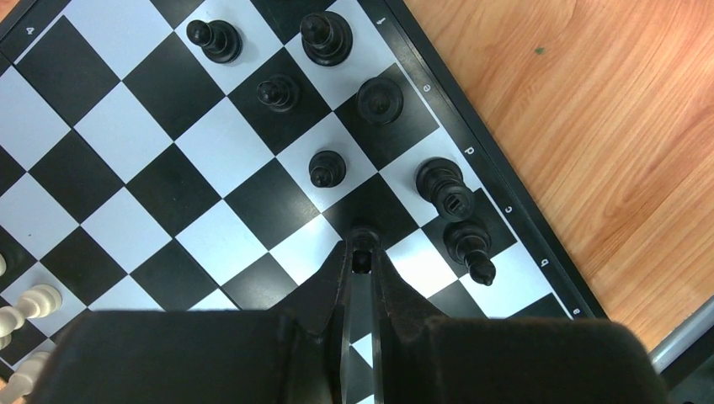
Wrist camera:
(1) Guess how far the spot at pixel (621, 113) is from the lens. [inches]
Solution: 6.4
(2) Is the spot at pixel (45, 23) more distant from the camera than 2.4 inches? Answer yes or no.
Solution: yes
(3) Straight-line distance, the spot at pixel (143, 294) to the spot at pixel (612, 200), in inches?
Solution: 9.2
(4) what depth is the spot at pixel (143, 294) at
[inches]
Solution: 7.0
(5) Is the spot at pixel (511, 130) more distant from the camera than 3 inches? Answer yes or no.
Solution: yes
